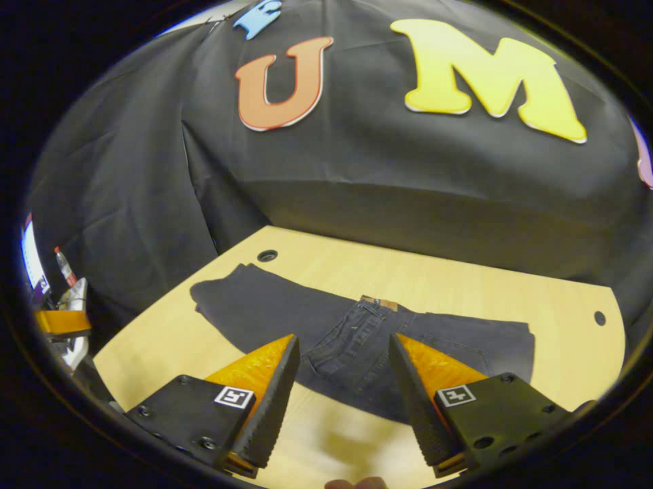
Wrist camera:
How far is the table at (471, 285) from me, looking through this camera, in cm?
36.4
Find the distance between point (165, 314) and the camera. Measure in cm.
38.4
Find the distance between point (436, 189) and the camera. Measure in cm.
37.8
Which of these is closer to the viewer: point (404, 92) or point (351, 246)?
point (404, 92)
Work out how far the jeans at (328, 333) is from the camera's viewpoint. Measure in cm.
29.1
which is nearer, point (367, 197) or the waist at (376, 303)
waist at (376, 303)
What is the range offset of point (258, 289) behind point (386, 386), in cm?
24.6
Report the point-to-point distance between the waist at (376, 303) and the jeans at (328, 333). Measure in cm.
8.6
